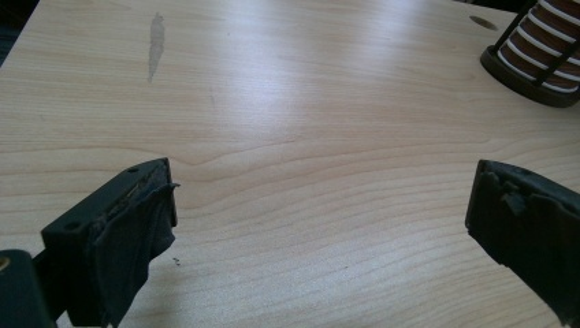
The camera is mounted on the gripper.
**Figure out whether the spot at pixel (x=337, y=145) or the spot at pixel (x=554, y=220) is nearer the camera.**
The spot at pixel (x=554, y=220).

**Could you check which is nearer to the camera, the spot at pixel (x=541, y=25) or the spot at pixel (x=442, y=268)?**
The spot at pixel (x=442, y=268).

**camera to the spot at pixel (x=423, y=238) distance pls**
About 6.0 inches.

